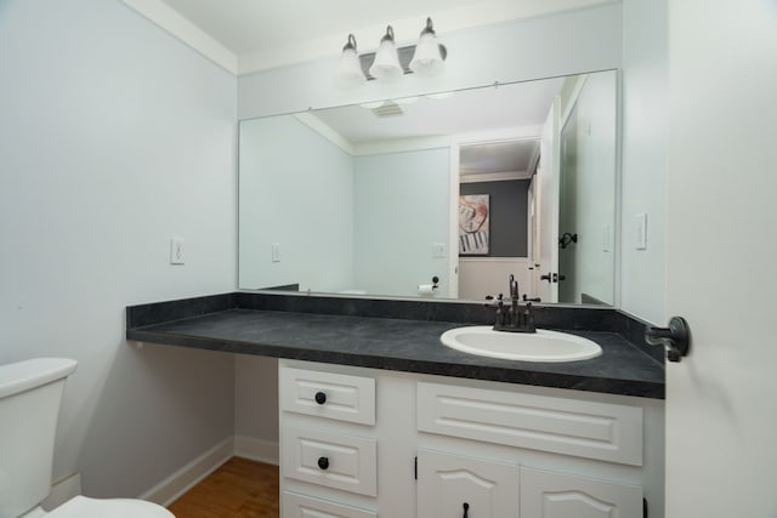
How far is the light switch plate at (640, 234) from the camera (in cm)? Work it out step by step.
Edges: (640, 213), (640, 250)
Actual span ≈ 12.2 cm
Span in pixels = 250 - 213 = 37 px
Focal length ≈ 340 px
Distance = focal length · actual span / span in pixels = 340 · 12.2 / 37 = 112.1 cm
